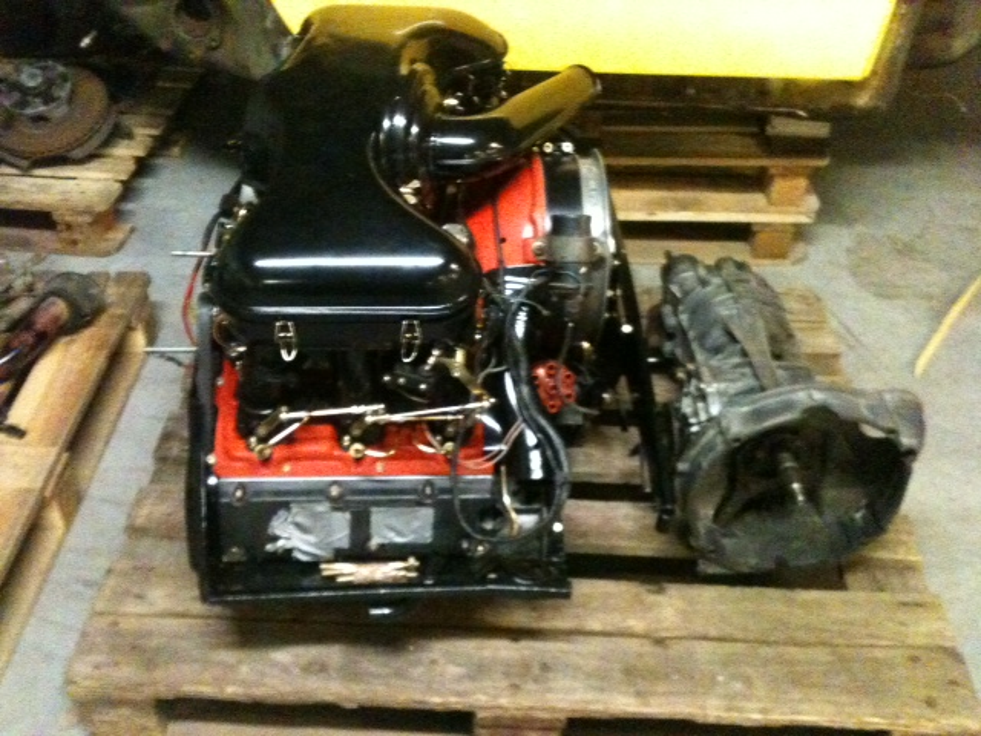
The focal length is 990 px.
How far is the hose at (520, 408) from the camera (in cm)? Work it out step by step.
Endpoints: (488, 281), (508, 552)
Physical size ≈ 35.5 cm
Size in pixels = √((508 - 488)² + (552 - 281)²) = 272 px
Distance from the camera = focal length · physical size / size in pixels = 990 · 35.5 / 272 = 129.2 cm
